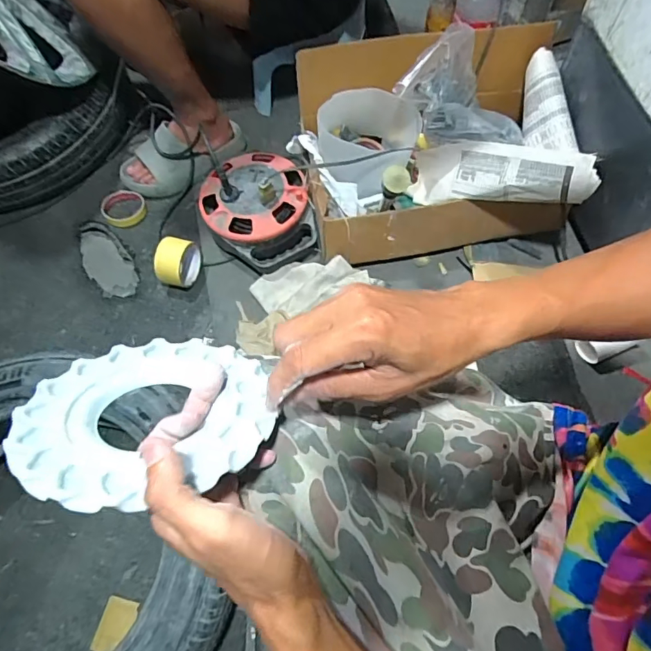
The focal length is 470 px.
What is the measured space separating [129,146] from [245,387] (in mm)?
938

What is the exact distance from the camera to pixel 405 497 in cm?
34.7

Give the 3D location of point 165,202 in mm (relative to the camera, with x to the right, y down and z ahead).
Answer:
(-338, -259, 1006)

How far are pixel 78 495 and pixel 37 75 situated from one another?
2.741 feet

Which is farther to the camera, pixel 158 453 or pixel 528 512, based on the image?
pixel 528 512

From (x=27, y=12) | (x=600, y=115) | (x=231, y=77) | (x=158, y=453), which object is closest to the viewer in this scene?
(x=158, y=453)

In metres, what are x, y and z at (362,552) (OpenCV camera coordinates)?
(0.025, 0.148, 0.301)

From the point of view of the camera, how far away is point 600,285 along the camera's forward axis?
331 millimetres

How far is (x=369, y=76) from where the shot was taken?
0.852 meters

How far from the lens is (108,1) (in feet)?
2.241

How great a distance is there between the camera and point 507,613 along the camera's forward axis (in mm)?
318

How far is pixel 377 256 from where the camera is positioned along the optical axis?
884 millimetres

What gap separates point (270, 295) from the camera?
2.897 ft

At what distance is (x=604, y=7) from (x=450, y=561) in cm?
79.5

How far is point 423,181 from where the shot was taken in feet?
2.777

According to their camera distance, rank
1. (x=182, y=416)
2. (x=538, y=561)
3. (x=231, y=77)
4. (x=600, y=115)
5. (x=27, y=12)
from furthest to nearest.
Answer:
(x=231, y=77), (x=27, y=12), (x=600, y=115), (x=538, y=561), (x=182, y=416)

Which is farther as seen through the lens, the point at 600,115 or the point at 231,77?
the point at 231,77

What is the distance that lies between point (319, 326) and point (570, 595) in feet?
0.853

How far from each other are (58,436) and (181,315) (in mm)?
608

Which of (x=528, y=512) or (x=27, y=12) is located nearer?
(x=528, y=512)

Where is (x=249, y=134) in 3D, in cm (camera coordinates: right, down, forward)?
(-17.2, -43.8, 109.4)

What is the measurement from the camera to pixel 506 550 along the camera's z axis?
34.7 centimetres

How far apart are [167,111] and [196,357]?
793 mm
